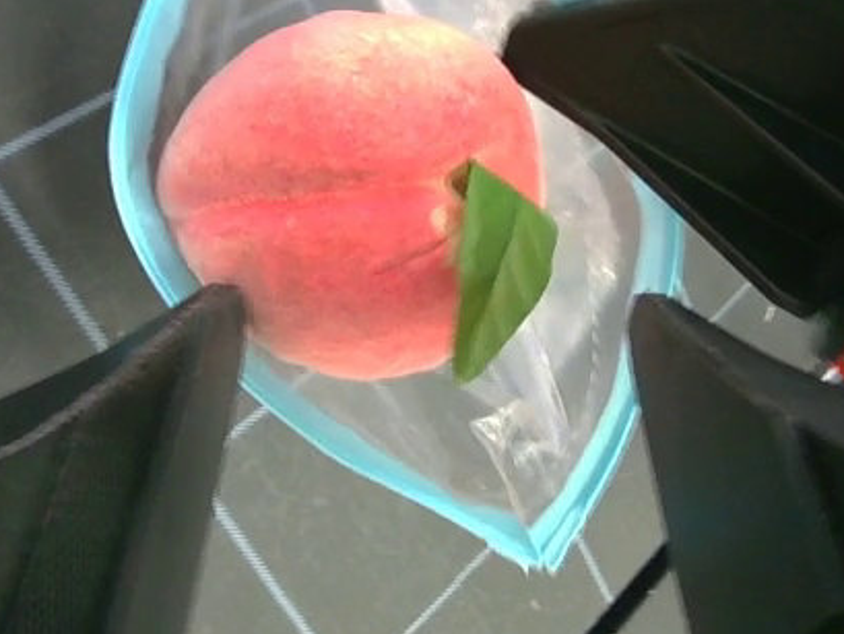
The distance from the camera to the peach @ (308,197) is 5.5 inches.
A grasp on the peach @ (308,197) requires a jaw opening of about 2.1 inches.
